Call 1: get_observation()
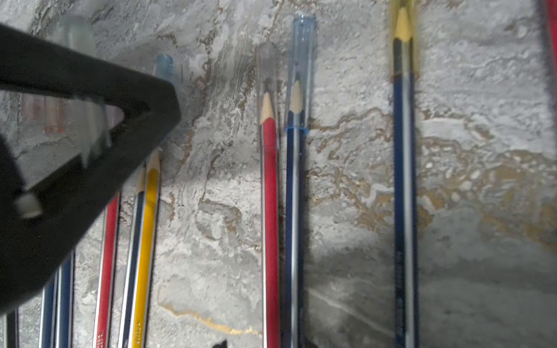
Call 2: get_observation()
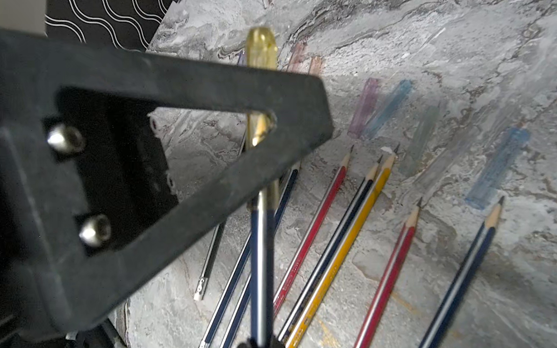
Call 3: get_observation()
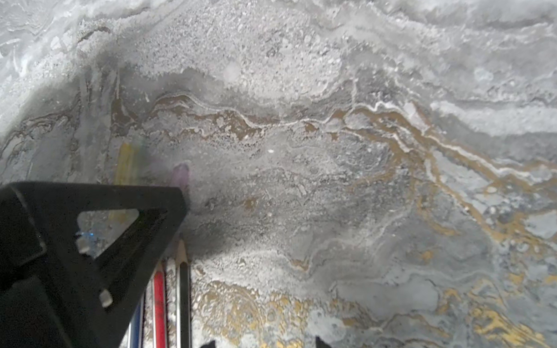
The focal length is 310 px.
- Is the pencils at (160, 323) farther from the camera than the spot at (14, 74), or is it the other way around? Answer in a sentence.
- The spot at (14, 74) is the farther one.
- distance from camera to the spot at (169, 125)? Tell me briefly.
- About 19.4 cm.
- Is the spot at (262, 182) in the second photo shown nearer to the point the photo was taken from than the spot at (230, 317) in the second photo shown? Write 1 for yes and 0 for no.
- 1
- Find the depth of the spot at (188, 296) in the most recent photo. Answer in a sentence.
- It's roughly 16.3 cm from the lens.
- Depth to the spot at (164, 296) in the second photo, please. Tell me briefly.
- Roughly 29.2 cm from the viewpoint.
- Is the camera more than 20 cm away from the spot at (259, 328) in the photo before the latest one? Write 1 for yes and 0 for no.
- 0
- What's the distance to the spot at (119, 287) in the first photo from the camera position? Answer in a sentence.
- It's about 16.3 cm away.
